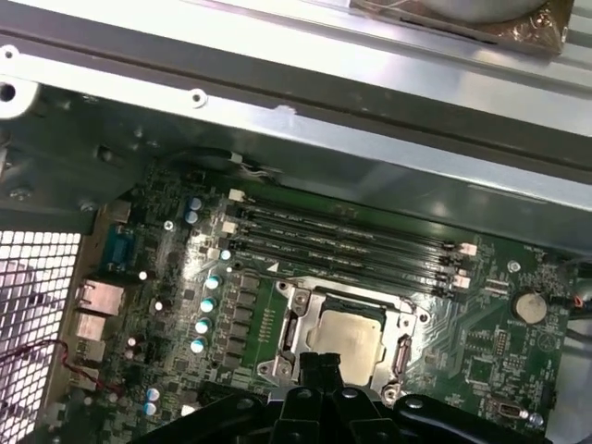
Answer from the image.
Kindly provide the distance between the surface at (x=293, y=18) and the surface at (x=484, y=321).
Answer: 0.252 m.
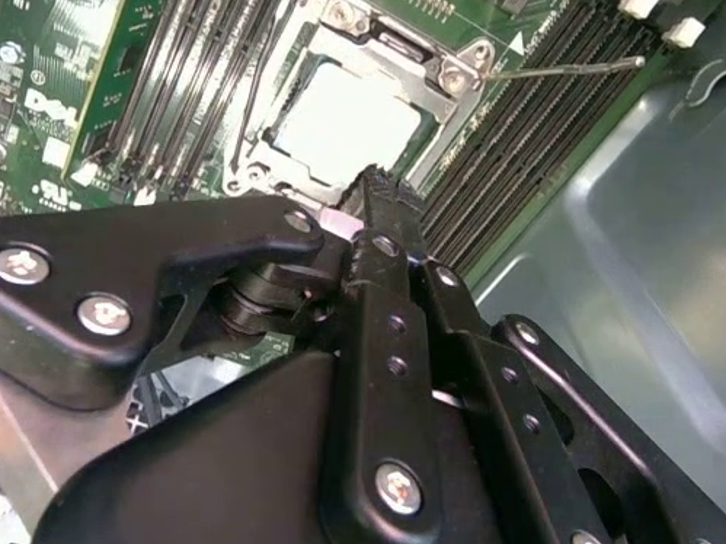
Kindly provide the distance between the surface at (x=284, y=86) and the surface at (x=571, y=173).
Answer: 0.120 m.
